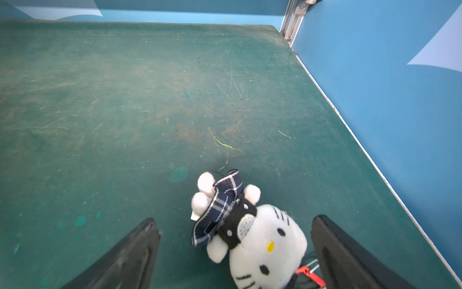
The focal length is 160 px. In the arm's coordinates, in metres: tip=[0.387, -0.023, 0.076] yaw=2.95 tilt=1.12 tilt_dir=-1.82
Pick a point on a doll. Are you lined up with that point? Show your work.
Doll: pixel (249, 235)
Where the gripper would land if it went straight down: (232, 237)
Error right in the image ≈ 0.012 m
Error up in the image ≈ 0.000 m
Image right, in the arm's axes = (cos(yaw), sin(yaw)) = (cos(2.95), sin(2.95)) = (-0.982, 0.190)
Image up, in the arm's axes = (-sin(yaw), cos(yaw)) = (-0.190, -0.982)
Move = error right × image right + error up × image up = 0.012 × (-0.982, 0.190) + 0.000 × (-0.190, -0.982) = (-0.012, 0.002) m
New position = tip + move = (0.387, -0.023) + (-0.012, 0.002) = (0.375, -0.021) m
Length of the move = √((-0.012)² + 0.002²) = 0.012 m
Lined up (within 0.02 m)? 0.012 < 0.02, so yes
